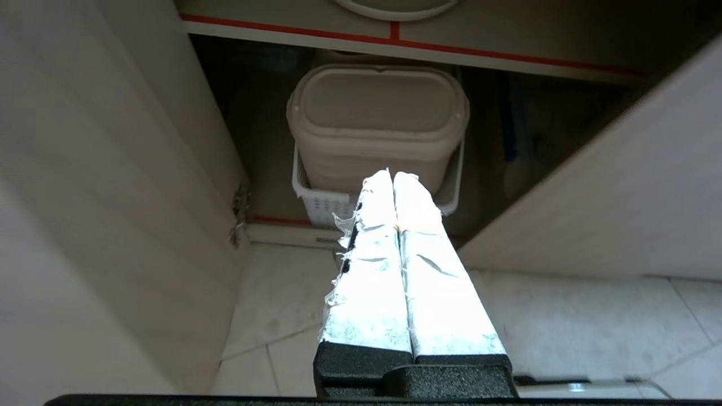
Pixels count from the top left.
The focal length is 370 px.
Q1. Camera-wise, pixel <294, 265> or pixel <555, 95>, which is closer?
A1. pixel <555, 95>

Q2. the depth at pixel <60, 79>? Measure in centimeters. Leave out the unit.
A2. 22

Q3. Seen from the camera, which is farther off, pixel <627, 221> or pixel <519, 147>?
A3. pixel <519, 147>

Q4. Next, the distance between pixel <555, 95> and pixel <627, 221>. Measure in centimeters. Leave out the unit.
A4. 25

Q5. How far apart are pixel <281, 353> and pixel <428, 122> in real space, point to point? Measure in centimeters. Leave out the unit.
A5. 52

